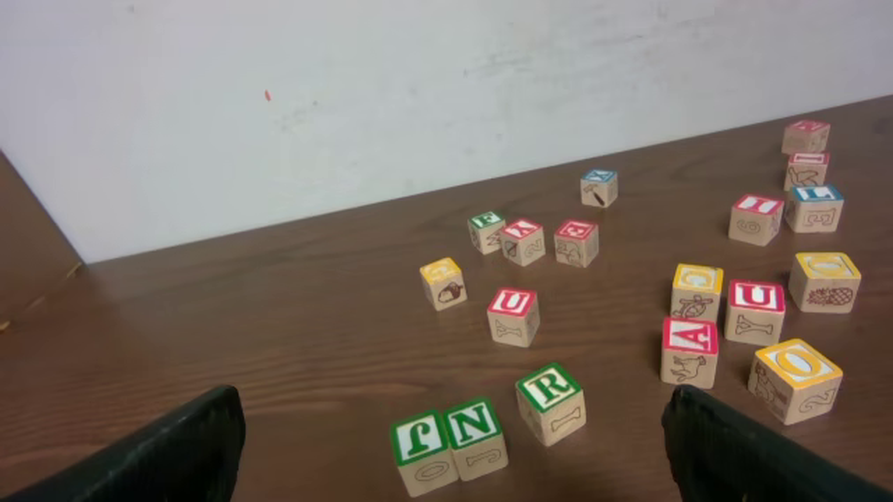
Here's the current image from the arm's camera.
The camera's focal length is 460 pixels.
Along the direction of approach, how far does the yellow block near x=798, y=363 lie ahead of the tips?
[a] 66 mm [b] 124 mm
b
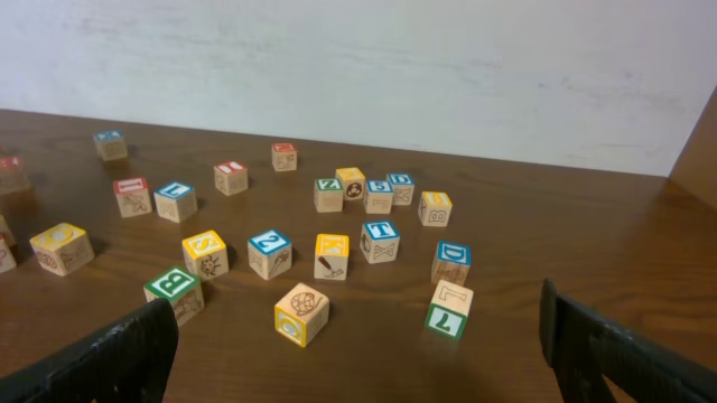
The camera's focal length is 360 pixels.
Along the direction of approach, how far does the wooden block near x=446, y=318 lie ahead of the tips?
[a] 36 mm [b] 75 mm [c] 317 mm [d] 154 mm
d
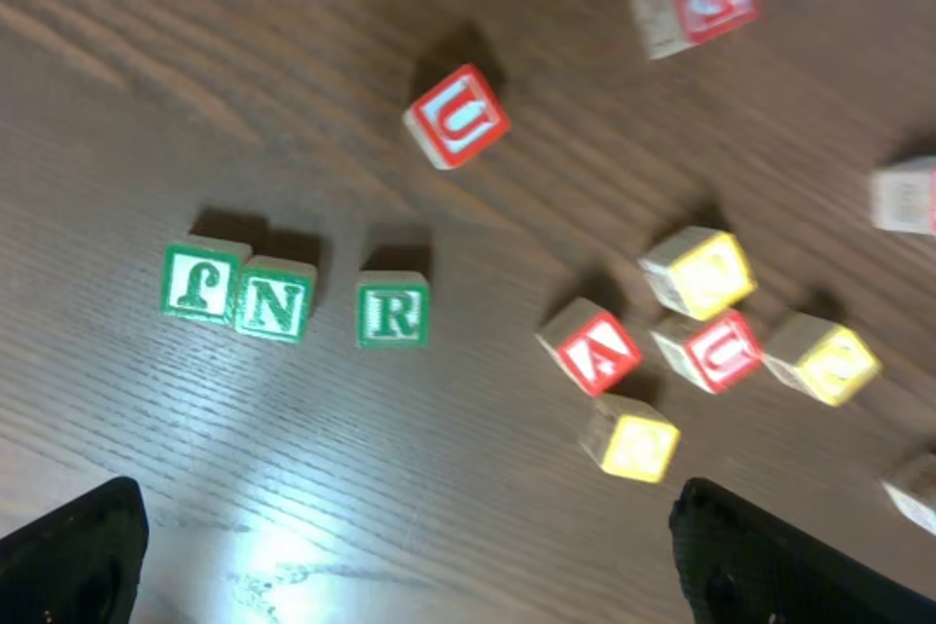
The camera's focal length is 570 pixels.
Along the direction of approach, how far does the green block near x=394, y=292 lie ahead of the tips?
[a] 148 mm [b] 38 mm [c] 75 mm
a
